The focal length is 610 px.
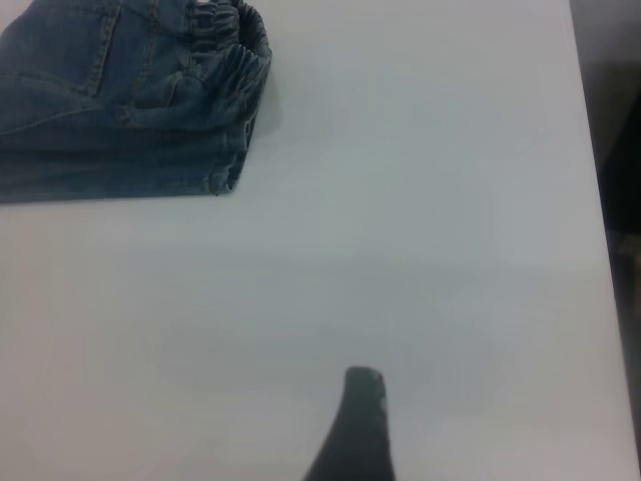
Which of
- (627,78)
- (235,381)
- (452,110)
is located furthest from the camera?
(627,78)

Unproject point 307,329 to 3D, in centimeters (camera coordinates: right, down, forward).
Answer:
(-0.5, 6.0, 44.2)

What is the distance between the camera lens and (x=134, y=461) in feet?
1.295

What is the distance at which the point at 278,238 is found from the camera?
19.00 inches

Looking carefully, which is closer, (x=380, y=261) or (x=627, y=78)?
(x=380, y=261)

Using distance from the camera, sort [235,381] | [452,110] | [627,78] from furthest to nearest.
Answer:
[627,78] > [452,110] > [235,381]

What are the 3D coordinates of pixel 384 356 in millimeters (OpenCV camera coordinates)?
(49, 78, 431)

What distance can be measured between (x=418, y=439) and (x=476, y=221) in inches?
7.14

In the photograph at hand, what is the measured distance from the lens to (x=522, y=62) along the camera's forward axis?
1.916 feet

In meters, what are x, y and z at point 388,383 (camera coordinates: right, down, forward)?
(0.050, 0.095, 0.420)

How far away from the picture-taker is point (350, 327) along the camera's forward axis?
443mm

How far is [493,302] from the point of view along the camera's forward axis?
452 mm

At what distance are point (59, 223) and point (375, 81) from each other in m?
0.306

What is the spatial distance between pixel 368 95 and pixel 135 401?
33.3 centimetres

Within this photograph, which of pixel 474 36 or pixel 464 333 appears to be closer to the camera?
pixel 464 333

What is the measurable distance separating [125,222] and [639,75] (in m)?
0.804

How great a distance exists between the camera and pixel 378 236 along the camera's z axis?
0.483 metres

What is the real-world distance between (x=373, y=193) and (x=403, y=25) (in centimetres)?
21.0

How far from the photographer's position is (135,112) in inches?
20.89

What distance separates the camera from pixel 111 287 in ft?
1.510

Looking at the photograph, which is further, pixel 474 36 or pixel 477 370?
pixel 474 36

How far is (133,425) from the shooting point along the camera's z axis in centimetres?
40.6

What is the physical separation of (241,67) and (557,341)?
1.047ft
